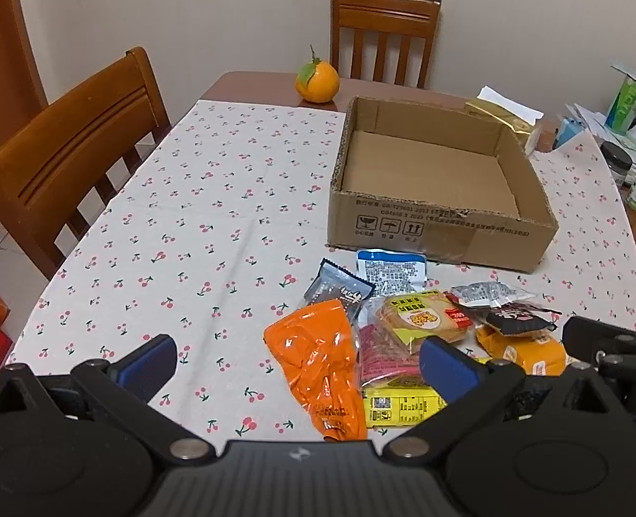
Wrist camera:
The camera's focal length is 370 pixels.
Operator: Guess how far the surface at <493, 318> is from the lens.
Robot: 30.5 centimetres
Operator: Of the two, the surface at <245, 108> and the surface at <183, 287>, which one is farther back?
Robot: the surface at <245, 108>
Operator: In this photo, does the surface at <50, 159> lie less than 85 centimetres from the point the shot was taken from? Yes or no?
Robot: yes
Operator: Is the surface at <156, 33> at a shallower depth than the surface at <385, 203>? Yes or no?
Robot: no
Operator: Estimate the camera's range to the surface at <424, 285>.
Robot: 37.7 centimetres
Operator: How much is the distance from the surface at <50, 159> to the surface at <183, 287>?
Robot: 29.4 centimetres
